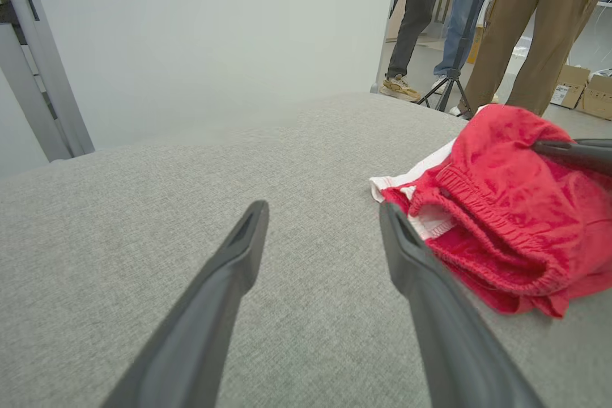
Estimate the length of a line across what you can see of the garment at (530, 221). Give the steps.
Actual size ~ 14.6 cm
Opposite edges: (451, 145), (601, 291)
Size in pixels = sqrt((601 - 451)**2 + (291 - 145)**2) = 209 px
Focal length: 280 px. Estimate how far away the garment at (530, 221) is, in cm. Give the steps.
Distance = focal length * actual size / size in pixels = 280 * 14.6 / 209 = 19.6 cm
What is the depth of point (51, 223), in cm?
18.2
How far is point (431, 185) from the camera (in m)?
0.215
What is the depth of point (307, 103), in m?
0.467
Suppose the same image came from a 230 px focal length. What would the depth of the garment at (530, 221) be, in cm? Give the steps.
Distance = focal length * actual size / size in pixels = 230 * 14.6 / 209 = 16.1 cm
